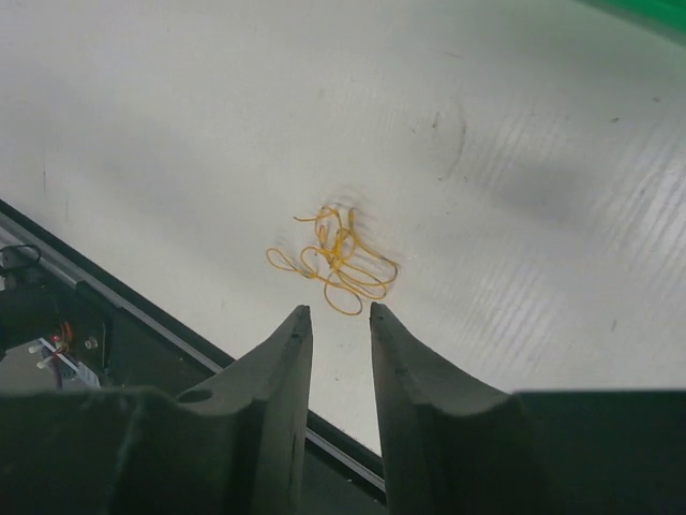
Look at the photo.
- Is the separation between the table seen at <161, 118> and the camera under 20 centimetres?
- No
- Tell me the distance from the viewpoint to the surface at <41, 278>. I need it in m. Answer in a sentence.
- In this image, the depth of the surface at <41, 278> is roughly 0.463 metres.
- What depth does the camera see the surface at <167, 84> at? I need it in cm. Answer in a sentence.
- The z-distance from the camera to the surface at <167, 84> is 32.1 centimetres.
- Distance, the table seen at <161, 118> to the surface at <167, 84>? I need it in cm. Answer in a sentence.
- A string stretched from the table seen at <161, 118> to the surface at <167, 84> would measure 2.7 centimetres.
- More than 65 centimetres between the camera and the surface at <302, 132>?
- No
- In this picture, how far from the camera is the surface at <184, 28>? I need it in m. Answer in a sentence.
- The camera sees the surface at <184, 28> at a depth of 0.299 metres.
